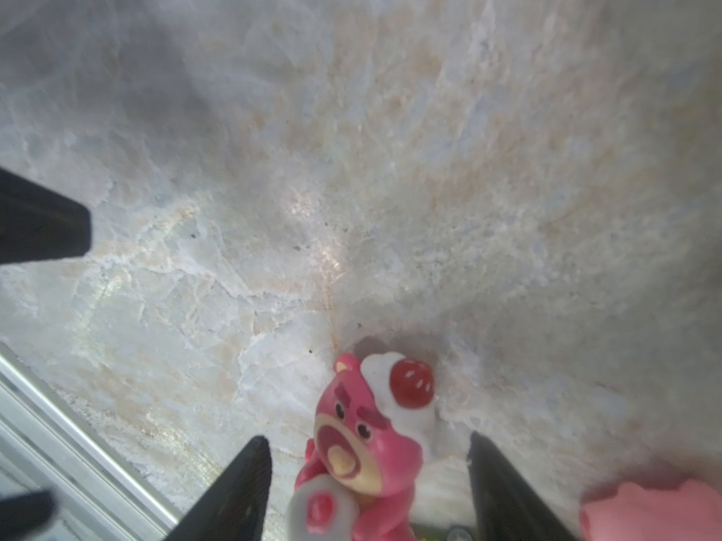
Seen from the camera, the spot at pixel (x=598, y=213) lies at a depth of 8 centimetres.
The spot at pixel (x=190, y=447) and the spot at pixel (x=598, y=213) are 18 centimetres apart.
Seen from the camera, the spot at pixel (x=190, y=447) lies at a depth of 16 centimetres.
In the real scene, the spot at pixel (x=411, y=128) and the spot at pixel (x=690, y=402) are separated by 11 centimetres, point to point.
The photo places the spot at pixel (x=683, y=355) at a depth of 9 centimetres.
The depth of the spot at pixel (x=280, y=128) is 9 centimetres.
In camera coordinates, the spot at pixel (x=446, y=188) has a depth of 9 centimetres.
Going straight from the spot at pixel (x=280, y=128) to the spot at pixel (x=683, y=355) covers 13 centimetres.
